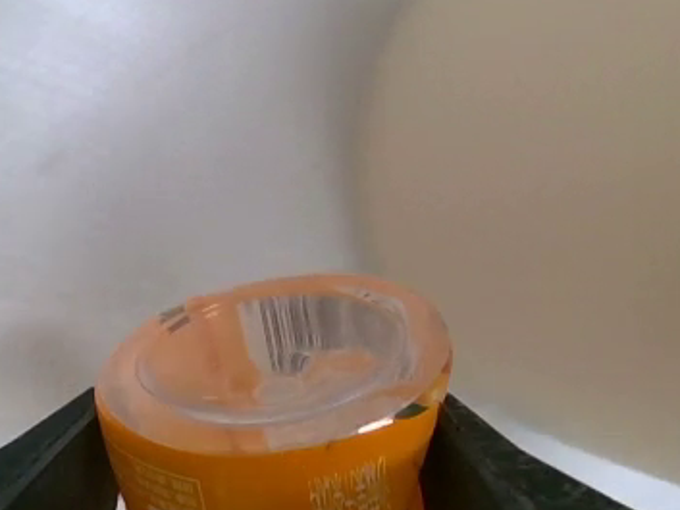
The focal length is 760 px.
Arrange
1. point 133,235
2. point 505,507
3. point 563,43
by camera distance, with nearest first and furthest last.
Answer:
point 505,507 → point 563,43 → point 133,235

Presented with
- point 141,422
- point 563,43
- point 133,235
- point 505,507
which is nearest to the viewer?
point 505,507

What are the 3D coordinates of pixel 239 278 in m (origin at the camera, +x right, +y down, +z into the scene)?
(-0.037, 0.009, 0.273)

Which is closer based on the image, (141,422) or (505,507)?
(505,507)

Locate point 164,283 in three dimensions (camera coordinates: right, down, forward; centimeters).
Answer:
(-6.0, 1.0, 25.5)

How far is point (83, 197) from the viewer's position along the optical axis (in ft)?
0.786

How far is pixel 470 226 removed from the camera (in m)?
0.225

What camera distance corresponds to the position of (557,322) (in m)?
0.206

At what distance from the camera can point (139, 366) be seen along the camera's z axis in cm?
13.3

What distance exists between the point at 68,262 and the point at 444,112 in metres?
0.126

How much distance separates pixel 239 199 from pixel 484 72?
0.098 m

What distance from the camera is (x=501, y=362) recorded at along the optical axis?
23.7cm

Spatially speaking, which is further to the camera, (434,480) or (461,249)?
(461,249)

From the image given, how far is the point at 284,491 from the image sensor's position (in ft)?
0.336

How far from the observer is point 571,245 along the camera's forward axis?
0.195 meters

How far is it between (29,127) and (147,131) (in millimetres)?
38

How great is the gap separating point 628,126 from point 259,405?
0.113 m

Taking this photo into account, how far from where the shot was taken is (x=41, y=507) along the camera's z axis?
98 millimetres

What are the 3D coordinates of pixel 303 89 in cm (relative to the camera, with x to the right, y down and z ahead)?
(-1.4, -6.2, 29.0)

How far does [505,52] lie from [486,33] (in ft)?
0.039

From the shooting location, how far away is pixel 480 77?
8.81 inches

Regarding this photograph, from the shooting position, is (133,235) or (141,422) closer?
(141,422)

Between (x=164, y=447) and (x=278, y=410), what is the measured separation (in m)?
0.019
